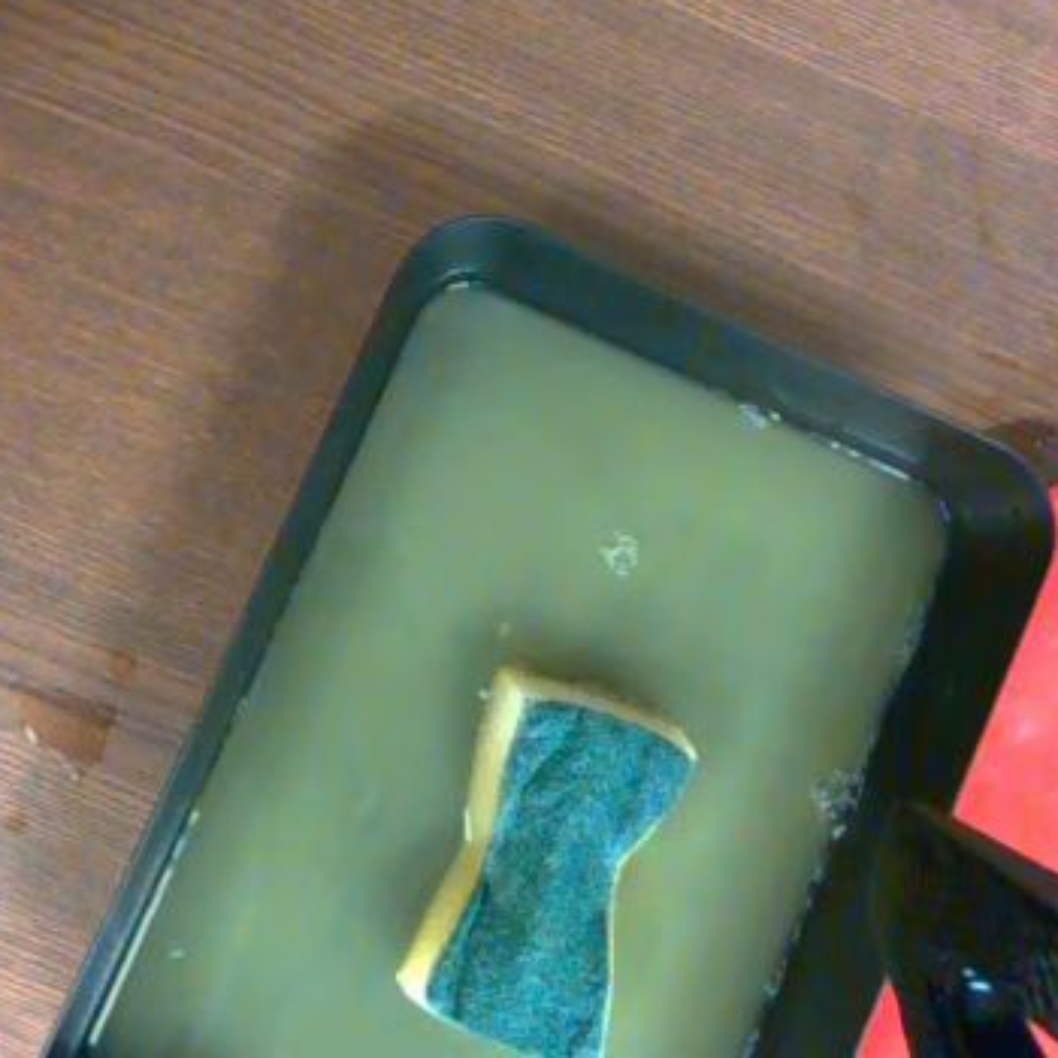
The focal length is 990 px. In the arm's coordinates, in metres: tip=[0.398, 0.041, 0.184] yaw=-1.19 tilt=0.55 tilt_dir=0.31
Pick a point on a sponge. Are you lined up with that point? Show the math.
Sponge: pixel (581, 775)
Where the gripper would land: (369, 692)
Error right in the picture ≈ 0.056 m
Error up in the picture ≈ -0.019 m
Picture right, in the arm's axes = (cos(yaw), sin(yaw)) = (cos(-1.19), sin(-1.19)) = (0.372, -0.928)
Picture up, in the arm's axes = (-sin(yaw), cos(yaw)) = (0.928, 0.372)
Move = error right · picture right + error up · picture up = 0.056 · (0.372, -0.928) + (-0.019) · (0.928, 0.372) = (0.003, -0.059) m
New position = tip + move = (0.398, 0.041) + (0.003, -0.059) = (0.401, -0.018) m
Length of the move = √(0.003² + (-0.059)²) = 0.059 m
Lined up (within 0.02 m)? 0.059 ≥ 0.02, so no
